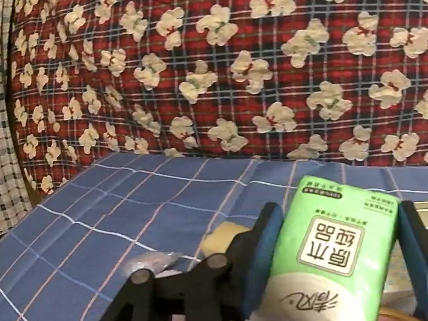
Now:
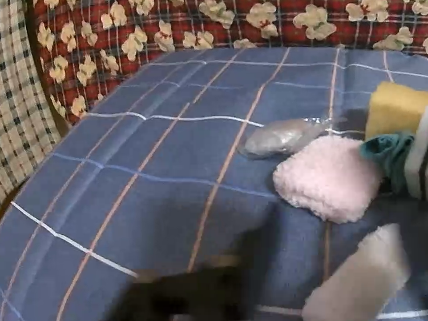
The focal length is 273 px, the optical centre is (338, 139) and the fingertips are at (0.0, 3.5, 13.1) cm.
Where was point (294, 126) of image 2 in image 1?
[150, 258]
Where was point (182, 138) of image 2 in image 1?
[90, 247]
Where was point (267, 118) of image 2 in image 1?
[154, 240]
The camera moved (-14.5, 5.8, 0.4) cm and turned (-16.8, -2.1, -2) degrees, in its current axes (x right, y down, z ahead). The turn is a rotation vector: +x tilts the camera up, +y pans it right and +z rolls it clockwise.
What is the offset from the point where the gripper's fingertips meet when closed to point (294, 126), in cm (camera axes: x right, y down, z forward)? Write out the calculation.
In image 1: (150, 258)
Lens distortion: too large to triangulate
Depth ≈ 22.6 cm
Right of the camera = (x - centre x) * depth / focal length = (294 - 338) * 22.6 / 273 = -3.6 cm
Down from the camera = (y - centre y) * depth / focal length = (126 - 139) * 22.6 / 273 = -1.1 cm
From the fingertips = (right, down, depth) - fingertips = (-3.6, -1.1, 22.6) - (0.0, 3.5, 13.1) = (-3.6, -4.6, 9.5) cm
Would closing now pinch that exact spot? no
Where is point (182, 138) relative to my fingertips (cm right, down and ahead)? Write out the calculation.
In image 1: (90, 247)
Lens distortion: too large to triangulate
Depth ≈ 24.5 cm
Right of the camera ≈ -16.0 cm
Down from the camera ≈ -0.1 cm
From the fingertips = (right, down, depth) - fingertips = (-16.0, -0.1, 24.5) - (0.0, 3.5, 13.1) = (-16.0, -3.6, 11.4) cm
Would closing now pinch that exact spot? no
